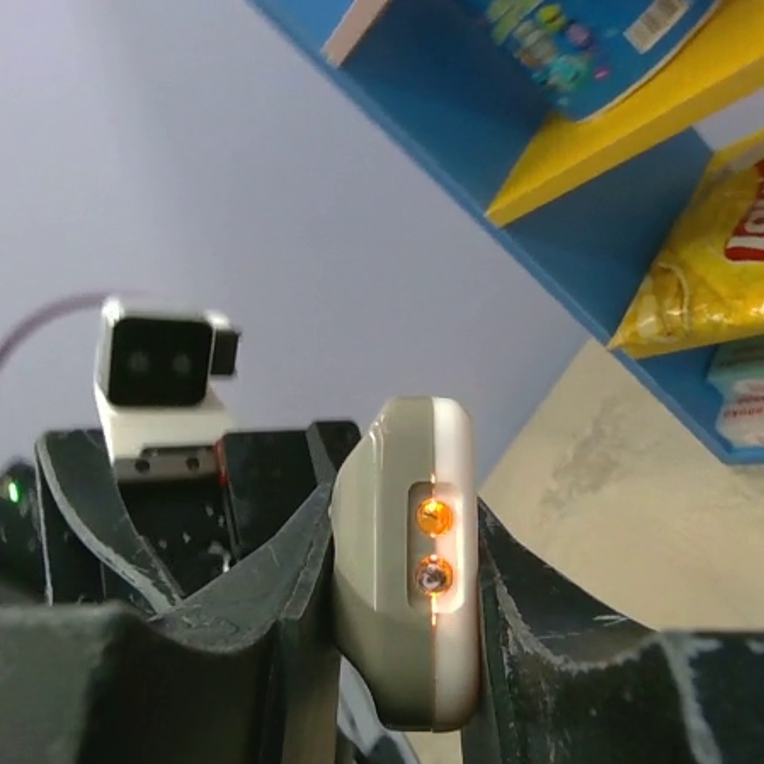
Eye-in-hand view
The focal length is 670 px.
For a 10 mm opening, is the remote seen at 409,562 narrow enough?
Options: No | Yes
No

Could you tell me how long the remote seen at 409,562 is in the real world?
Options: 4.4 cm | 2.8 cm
4.4 cm

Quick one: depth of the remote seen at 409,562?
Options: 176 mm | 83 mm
83 mm

